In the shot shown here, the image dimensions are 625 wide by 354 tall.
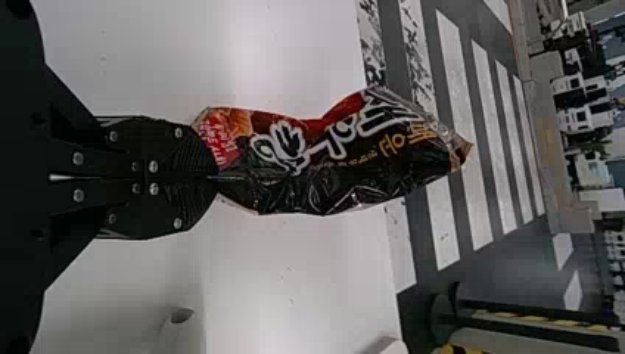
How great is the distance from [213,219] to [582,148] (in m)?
9.317

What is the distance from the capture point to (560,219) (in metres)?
5.195

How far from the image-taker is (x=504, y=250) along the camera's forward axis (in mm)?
3375

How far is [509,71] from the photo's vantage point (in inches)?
189.14

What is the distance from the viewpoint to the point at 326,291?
16.07 inches

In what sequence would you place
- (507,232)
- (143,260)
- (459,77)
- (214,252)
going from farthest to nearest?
(507,232), (459,77), (214,252), (143,260)

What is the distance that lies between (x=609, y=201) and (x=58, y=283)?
10676 mm

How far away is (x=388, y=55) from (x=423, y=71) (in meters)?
0.524

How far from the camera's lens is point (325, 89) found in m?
0.468

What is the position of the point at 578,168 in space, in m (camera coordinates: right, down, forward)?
(5.911, -0.153, 7.182)

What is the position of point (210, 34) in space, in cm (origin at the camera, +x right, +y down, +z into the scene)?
(-11.7, -15.3, 34.6)

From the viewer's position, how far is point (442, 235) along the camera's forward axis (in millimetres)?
2371

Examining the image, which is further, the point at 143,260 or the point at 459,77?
the point at 459,77

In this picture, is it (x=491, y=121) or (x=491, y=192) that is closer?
(x=491, y=192)

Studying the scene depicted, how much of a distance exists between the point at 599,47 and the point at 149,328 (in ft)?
32.949

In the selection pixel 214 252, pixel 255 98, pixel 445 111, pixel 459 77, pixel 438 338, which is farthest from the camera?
pixel 459 77

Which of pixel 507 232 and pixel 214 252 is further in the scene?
pixel 507 232

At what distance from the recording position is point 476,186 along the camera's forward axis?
304.3cm

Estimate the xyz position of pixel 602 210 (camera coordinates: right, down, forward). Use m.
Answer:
(7.171, 0.872, 7.997)

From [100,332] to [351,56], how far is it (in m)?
0.481

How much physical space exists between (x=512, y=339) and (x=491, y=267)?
3.740ft

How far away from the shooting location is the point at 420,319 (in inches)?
77.98

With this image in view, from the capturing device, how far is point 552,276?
485.7 centimetres
